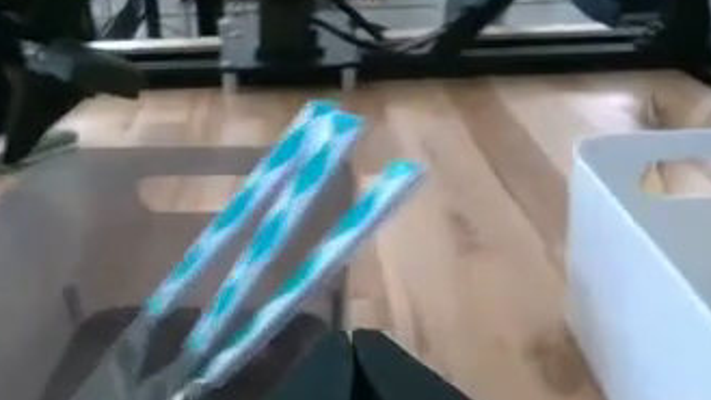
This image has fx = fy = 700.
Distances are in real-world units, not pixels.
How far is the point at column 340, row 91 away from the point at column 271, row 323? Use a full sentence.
The point at column 340, row 91 and the point at column 271, row 323 are 402 mm apart.
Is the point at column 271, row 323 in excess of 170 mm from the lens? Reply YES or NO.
YES
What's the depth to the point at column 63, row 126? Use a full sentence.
The point at column 63, row 126 has a depth from the camera of 553 mm.
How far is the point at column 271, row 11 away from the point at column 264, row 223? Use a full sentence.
The vector from the point at column 271, row 11 to the point at column 264, row 223 has a length of 397 mm.
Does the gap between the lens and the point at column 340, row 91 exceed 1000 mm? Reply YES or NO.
NO
